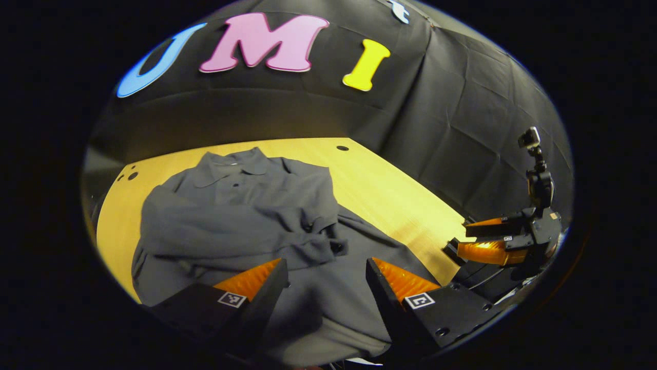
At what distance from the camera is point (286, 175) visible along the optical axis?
399 mm

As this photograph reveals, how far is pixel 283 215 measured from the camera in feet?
0.857

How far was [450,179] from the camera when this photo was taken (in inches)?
27.94

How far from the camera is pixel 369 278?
11.7 centimetres

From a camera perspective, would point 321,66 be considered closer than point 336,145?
Yes

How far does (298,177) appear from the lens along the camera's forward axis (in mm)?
388

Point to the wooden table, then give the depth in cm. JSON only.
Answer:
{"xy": [394, 195], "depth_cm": 45.1}

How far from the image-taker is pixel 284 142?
60.2 centimetres

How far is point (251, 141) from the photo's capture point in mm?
579

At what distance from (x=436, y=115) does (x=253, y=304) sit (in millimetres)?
799

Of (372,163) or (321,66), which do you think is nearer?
(321,66)

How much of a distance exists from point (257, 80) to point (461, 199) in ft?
3.519

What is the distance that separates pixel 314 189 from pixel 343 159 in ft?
0.850

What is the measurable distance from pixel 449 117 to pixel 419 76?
246mm

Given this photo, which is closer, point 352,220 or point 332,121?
point 352,220

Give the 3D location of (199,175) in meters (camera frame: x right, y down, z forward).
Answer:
(-0.347, -0.039, 0.348)

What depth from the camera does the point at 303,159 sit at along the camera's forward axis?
0.519 metres

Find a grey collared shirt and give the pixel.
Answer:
[240, 205]

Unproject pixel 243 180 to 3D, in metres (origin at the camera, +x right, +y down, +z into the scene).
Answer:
(-0.212, -0.023, 0.375)
